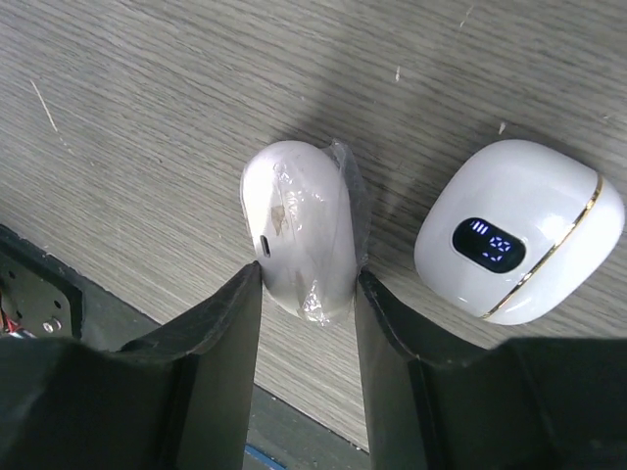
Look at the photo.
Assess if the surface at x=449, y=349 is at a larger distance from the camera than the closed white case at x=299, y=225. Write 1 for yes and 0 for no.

0

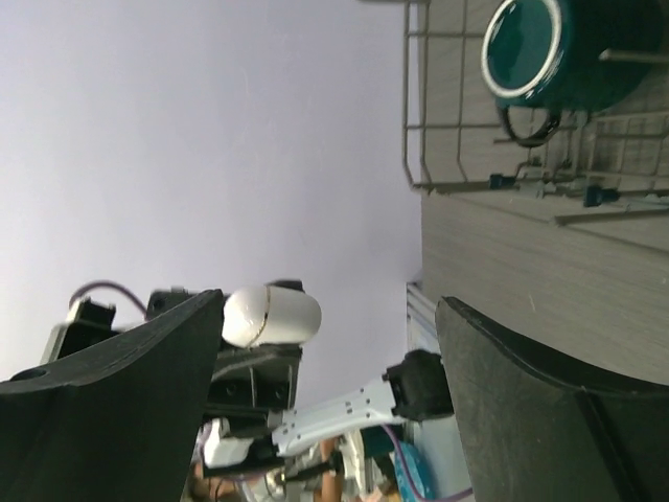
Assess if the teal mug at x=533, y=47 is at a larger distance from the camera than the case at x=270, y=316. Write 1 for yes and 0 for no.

1

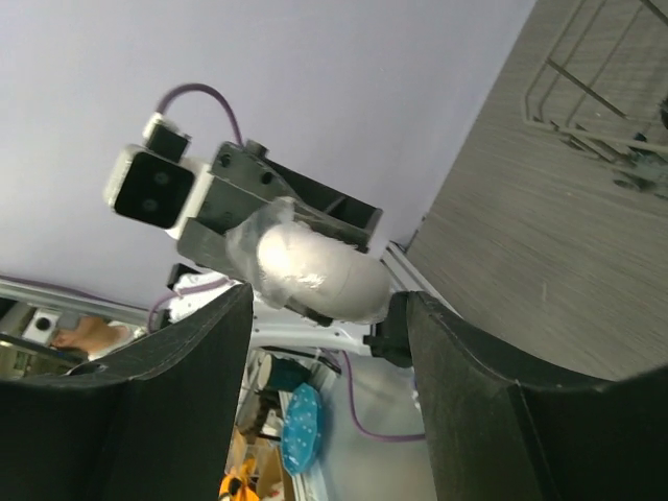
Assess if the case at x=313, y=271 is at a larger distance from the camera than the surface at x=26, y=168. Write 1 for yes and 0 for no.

0

